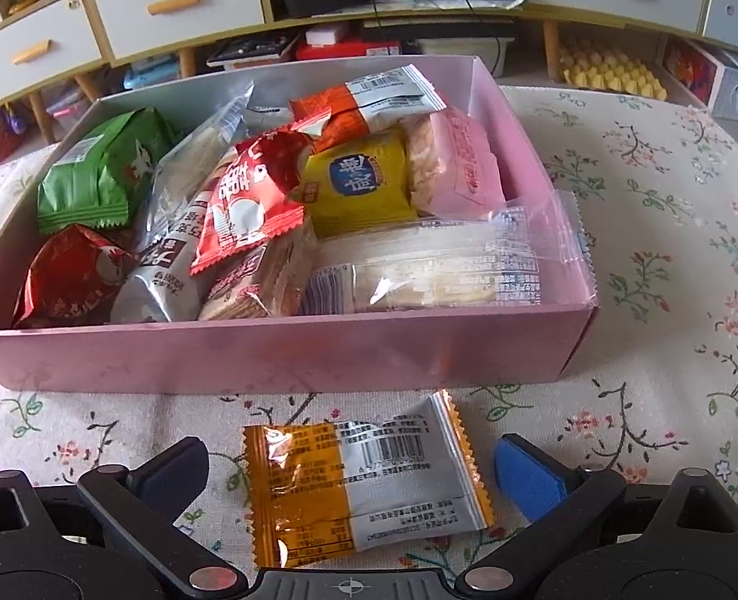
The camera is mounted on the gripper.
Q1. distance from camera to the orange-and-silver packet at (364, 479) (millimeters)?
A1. Approximately 135 mm.

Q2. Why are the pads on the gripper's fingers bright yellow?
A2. The pads on the gripper's fingers are actually blue, not yellow.

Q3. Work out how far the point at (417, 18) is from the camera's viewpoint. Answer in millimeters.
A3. Around 848 mm.

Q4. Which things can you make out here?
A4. I can see an open box of wrapped packets, another packet in front of it, a floral cloth, a gripper, and drawers and shelves in the background.

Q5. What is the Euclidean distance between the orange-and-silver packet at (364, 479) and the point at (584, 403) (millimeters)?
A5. Estimated: 86 mm.

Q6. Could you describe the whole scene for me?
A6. An open pink box filled with colorful wrapped packets sits on a pale cloth with a floral pattern. One orange-and-silver packet lies outside the box, between the blue-padded fingers of a black gripper. Behind the cloth there is furniture with white drawers and various items stored underneath.

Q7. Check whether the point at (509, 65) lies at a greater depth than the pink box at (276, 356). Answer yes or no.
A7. Yes

